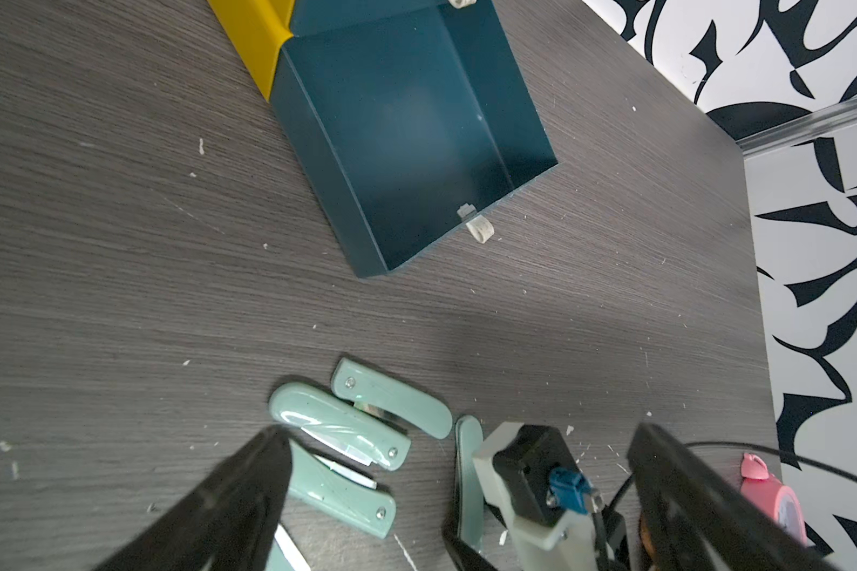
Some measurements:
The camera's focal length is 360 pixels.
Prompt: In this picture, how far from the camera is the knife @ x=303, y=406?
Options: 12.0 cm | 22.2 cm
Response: 22.2 cm

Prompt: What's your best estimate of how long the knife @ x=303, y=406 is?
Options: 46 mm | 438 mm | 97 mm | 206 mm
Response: 97 mm

